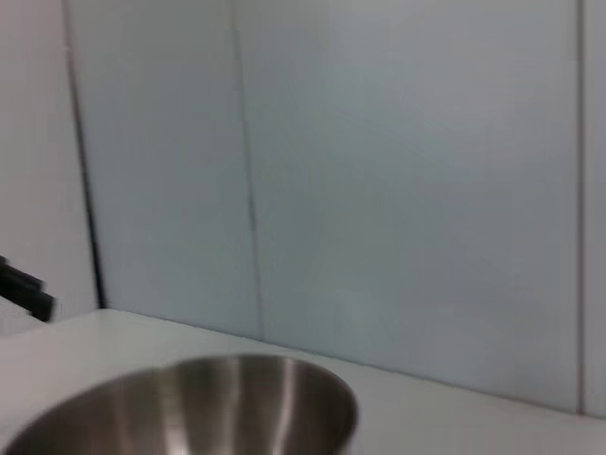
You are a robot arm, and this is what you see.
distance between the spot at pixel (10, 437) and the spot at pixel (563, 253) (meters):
0.543
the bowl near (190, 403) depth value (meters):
0.450
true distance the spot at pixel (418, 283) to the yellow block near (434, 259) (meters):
Not in view
